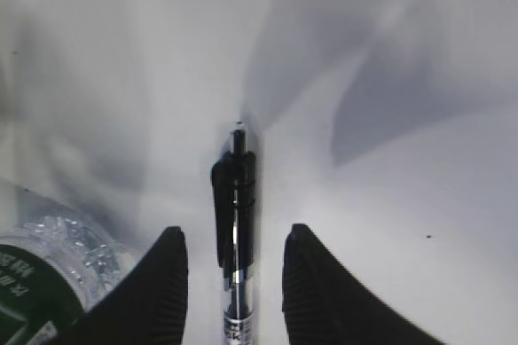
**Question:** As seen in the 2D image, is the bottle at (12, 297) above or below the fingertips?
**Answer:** The bottle at (12, 297) appears below the fingertips in the 2D image.

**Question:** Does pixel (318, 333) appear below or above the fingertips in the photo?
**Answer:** Pixel (318, 333) appears below the fingertips in the photo.

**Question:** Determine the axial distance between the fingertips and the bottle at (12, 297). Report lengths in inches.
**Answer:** The bottle at (12, 297): 0.6 inches.

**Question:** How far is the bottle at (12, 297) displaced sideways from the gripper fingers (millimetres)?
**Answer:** That's 73 millimetres to the left.

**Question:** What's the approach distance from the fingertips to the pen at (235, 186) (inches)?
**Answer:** Roughly 1.1 inches ahead of the tips.

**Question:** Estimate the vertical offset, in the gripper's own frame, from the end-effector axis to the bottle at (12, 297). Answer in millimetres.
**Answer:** Shift 34 millimetres down.

